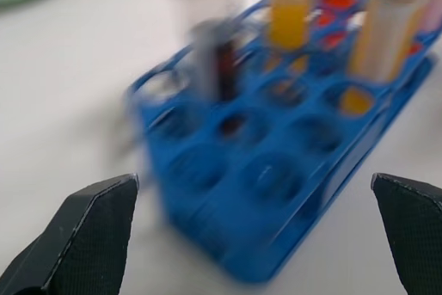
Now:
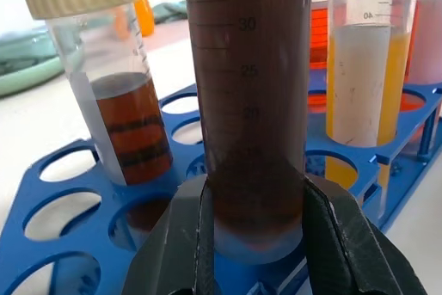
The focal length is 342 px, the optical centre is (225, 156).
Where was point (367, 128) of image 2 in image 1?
[384, 69]
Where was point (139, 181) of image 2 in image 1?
[225, 102]
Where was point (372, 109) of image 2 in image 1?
[390, 57]
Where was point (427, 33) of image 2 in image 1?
out of view
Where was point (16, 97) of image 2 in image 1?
[34, 8]
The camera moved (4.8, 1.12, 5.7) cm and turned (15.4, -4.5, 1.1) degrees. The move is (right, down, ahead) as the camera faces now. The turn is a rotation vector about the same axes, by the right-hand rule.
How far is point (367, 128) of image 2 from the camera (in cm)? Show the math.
Match in image 1: (384, 69)
Lens distortion: small
With the camera's turn undone = (384, 69) rotated by (-15.4, 4.5, -1.1) degrees = (411, 158)
Parallax in x = 411 - 367 = 44 px
Pixels from centre = 411 - 225 = 186 px
Depth = (focal length · move right - pixels from centre · move ahead) / parallax = (342 · 4.8 - 186 · 5.7) / 44 = (1641.6 - 1060.2) / 44 = 581.4 / 44 = 13.2 cm
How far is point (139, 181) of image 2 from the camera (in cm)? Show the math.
Match in image 1: (225, 102)
Lens distortion: small
With the camera's turn undone = (225, 102) rotated by (-15.4, 4.5, -1.1) degrees = (252, 194)
Parallax in x = 252 - 139 = 113 px
Pixels from centre = 252 - 225 = 27 px
Depth = (focal length · move right - pixels from centre · move ahead) / parallax = (342 · 4.8 - 27 · 5.7) / 113 = (1641.6 - 153.9) / 113 = 1487.7 / 113 = 13.2 cm
